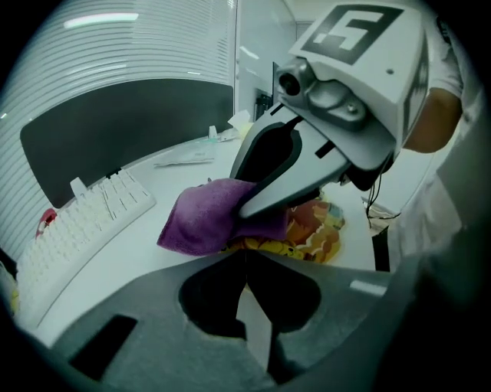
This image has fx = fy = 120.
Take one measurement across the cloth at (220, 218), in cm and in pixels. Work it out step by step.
Real size ~ 6.5 cm
Opposite edges: (212, 181), (226, 246)
Size in pixels = sqrt((226 - 212)**2 + (246 - 181)**2) = 66 px
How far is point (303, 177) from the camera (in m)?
0.071
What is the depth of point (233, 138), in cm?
49.7
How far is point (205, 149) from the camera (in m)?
0.339
